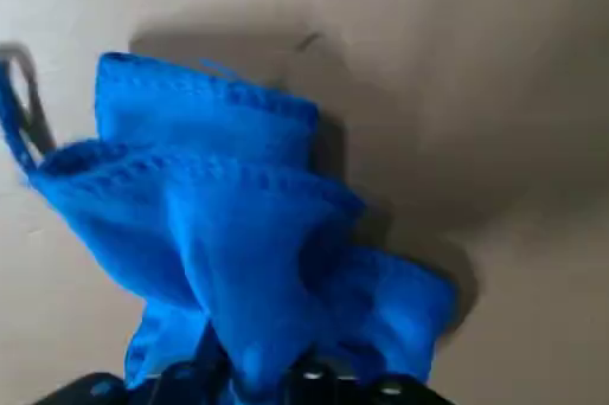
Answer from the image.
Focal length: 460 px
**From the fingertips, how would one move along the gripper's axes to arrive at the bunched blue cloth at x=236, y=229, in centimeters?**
left by 0.3 cm, up by 4.6 cm, back by 4.2 cm

